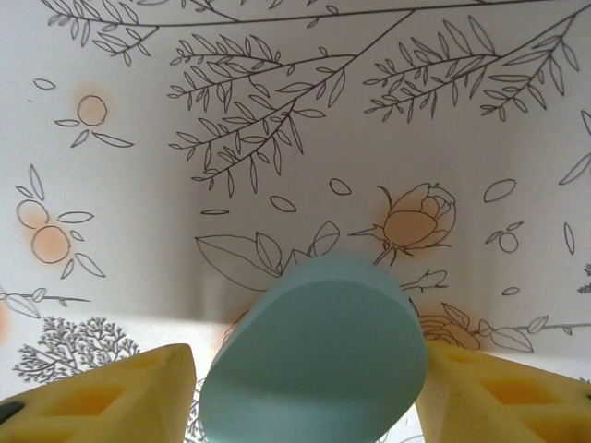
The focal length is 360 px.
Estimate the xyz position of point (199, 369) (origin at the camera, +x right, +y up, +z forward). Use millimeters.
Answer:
(-31, -46, 111)

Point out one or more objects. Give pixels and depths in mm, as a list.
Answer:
- teal case (319, 351): 75 mm

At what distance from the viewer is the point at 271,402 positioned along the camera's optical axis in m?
0.078

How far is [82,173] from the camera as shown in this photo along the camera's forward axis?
0.101 m

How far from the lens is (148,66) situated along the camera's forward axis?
0.092m

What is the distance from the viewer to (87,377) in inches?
2.86

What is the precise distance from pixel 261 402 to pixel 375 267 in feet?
0.141

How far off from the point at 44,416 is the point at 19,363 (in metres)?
0.077

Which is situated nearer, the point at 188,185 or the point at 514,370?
the point at 514,370

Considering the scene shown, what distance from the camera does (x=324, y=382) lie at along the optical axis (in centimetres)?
7.6

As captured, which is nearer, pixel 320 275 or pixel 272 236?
pixel 320 275

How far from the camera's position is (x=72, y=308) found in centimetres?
11.1

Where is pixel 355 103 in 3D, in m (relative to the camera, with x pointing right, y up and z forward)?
(0.014, 0.029, 0.089)

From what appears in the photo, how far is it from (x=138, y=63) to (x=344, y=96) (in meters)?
0.054

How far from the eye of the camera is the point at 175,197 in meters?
0.099

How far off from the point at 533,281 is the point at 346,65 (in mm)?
74

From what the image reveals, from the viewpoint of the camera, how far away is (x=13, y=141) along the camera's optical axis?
10.1 cm

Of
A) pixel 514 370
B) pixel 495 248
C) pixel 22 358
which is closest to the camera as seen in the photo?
pixel 514 370
